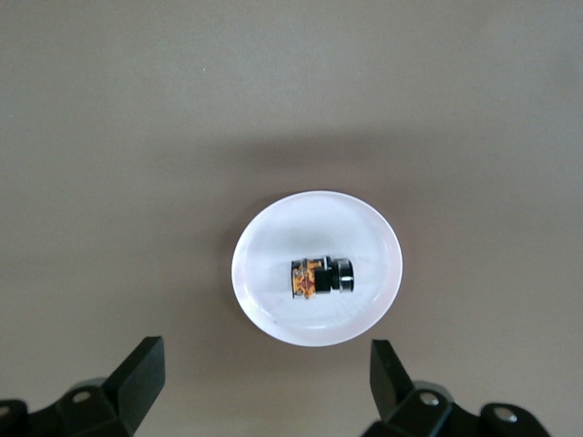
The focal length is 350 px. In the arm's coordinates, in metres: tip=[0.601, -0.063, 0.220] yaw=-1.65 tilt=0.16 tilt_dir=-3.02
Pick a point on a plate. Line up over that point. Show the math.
Plate: pixel (273, 237)
Going straight down, the gripper lands at: (274, 219)
Error right in the picture ≈ -0.001 m
Error up in the picture ≈ -0.021 m
Picture right, in the arm's axes = (cos(yaw), sin(yaw)) = (cos(-1.65), sin(-1.65)) = (-0.079, -0.997)
Picture up, in the arm's axes = (-sin(yaw), cos(yaw)) = (0.997, -0.079)
Move = error right · picture right + error up · picture up = -0.001 · (-0.079, -0.997) + (-0.021) · (0.997, -0.079) = (-0.021, 0.003) m
New position = tip + move = (0.601, -0.063) + (-0.021, 0.003) = (0.580, -0.060) m
Distance to move = √((-0.021)² + 0.003²) = 0.021 m
Lined up before moving (within 0.02 m)? 0.021 ≥ 0.02, so no
